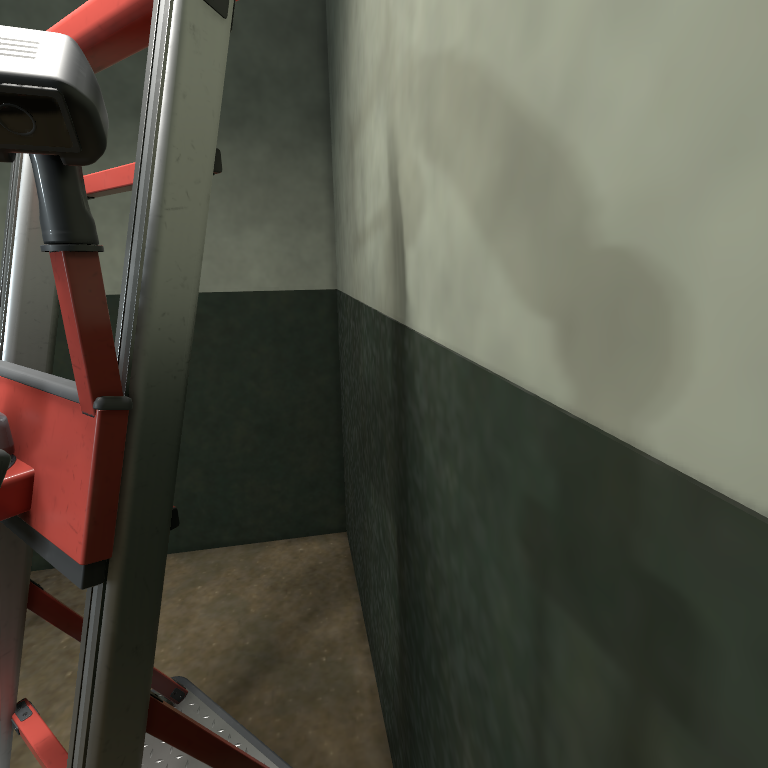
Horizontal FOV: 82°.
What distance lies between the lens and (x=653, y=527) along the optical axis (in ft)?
0.688

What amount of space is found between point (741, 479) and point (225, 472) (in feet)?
6.229

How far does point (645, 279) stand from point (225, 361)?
5.596 ft

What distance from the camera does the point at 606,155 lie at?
0.230 metres

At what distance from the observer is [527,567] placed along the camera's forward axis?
33.6 cm

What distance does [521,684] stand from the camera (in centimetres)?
35.9

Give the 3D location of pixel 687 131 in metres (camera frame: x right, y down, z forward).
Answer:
(0.126, -0.105, 0.183)

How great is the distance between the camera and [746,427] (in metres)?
0.167

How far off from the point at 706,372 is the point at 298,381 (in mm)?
1707

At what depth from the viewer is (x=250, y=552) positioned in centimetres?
190.3

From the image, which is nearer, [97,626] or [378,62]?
[97,626]

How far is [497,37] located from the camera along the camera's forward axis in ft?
1.106

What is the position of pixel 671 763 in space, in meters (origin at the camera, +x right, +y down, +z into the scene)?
(0.136, 0.179, 0.208)

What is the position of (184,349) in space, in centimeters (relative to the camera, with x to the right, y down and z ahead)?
(-23.4, -4.0, 51.7)

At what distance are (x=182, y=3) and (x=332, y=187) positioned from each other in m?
1.241

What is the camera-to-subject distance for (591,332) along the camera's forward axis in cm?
25.1

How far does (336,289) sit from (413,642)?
131.3 centimetres

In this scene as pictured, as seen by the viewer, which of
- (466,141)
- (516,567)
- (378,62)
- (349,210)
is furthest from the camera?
(349,210)

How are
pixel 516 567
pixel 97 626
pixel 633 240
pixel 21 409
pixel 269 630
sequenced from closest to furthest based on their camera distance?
pixel 633 240
pixel 516 567
pixel 97 626
pixel 21 409
pixel 269 630

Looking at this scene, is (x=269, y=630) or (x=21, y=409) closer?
(x=21, y=409)

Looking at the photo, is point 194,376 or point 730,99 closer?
point 730,99

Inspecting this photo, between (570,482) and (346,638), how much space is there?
4.717 feet

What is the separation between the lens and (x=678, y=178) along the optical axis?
0.189 m
